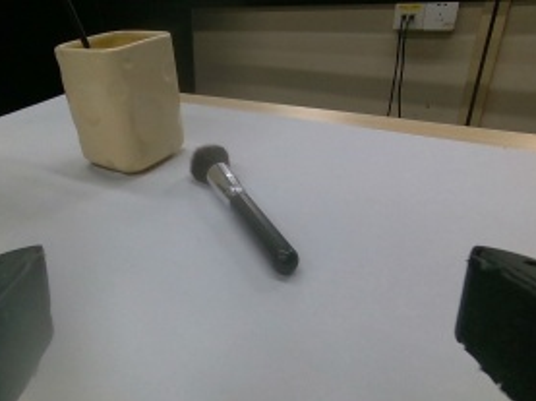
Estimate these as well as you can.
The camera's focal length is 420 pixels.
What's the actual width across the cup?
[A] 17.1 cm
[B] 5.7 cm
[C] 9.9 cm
[C] 9.9 cm
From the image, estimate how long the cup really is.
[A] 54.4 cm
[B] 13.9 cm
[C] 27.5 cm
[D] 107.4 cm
[B] 13.9 cm
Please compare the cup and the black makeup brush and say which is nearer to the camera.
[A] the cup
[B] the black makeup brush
[B] the black makeup brush
